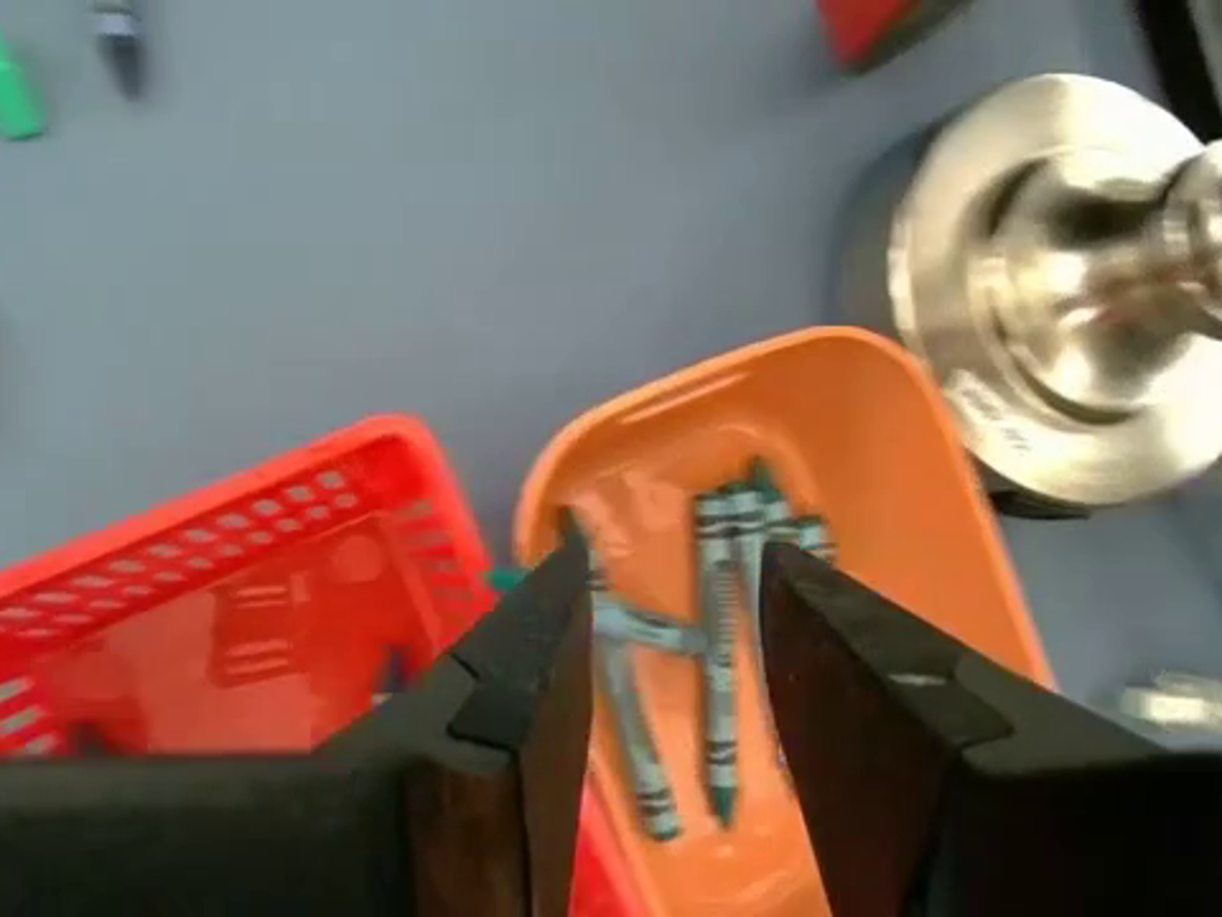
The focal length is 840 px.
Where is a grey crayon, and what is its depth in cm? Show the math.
Location: (650, 780)
Edge pixels: (608, 639), (665, 838)
Apparent span = sqrt((665 - 608)**2 + (838 - 639)**2) = 207 px
Actual span ~ 5.6 cm
Depth = focal length * actual span / apparent span = 840 * 5.6 / 207 = 22.7 cm
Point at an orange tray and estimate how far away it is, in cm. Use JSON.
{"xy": [818, 398], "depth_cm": 21.4}
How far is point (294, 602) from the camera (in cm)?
20.6
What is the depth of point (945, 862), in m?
0.061
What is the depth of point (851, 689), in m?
0.075
